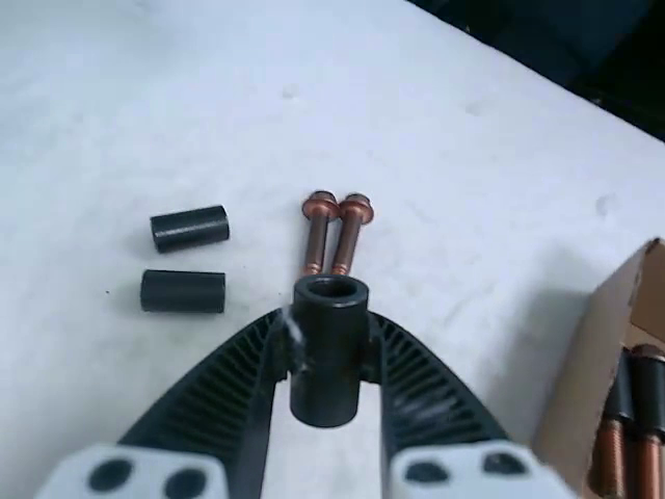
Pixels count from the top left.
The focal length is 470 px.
depth to the sleeve seen at (330, 368): 124 millimetres
depth to pixel (444, 394): 98 millimetres
depth to pixel (192, 44): 352 millimetres
